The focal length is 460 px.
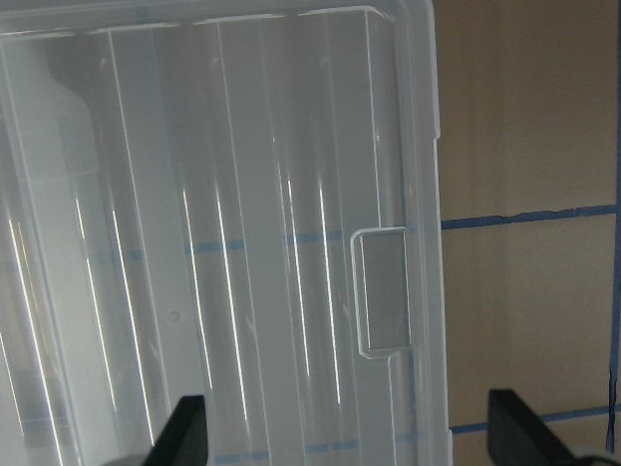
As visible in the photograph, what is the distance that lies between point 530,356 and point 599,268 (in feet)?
0.40

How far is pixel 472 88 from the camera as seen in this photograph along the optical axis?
463 mm

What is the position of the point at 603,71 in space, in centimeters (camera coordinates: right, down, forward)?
(29.9, -16.5, 47.1)

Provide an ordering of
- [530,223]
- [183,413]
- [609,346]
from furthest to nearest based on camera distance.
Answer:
[609,346] > [530,223] > [183,413]

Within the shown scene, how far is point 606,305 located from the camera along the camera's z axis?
51.7 cm

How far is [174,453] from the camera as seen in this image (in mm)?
113

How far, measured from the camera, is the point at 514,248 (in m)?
0.50

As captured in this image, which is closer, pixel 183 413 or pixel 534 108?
pixel 183 413

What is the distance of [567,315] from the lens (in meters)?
0.52

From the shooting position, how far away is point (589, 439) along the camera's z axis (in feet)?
1.79

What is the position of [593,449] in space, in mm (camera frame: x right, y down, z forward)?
(335, 256, 544)

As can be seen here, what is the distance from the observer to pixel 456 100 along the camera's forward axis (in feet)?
1.52

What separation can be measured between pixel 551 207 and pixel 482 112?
127 mm

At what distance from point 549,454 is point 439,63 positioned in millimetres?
416

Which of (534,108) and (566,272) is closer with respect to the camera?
(534,108)

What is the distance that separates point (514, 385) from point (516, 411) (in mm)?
450

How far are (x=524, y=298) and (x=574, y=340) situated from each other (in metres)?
0.08

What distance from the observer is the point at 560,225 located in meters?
0.50

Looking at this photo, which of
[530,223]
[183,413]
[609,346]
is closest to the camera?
[183,413]

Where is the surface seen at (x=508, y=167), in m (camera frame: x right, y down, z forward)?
(0.205, -0.068, 0.480)

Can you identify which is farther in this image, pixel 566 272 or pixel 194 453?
pixel 566 272

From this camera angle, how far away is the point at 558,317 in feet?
1.69
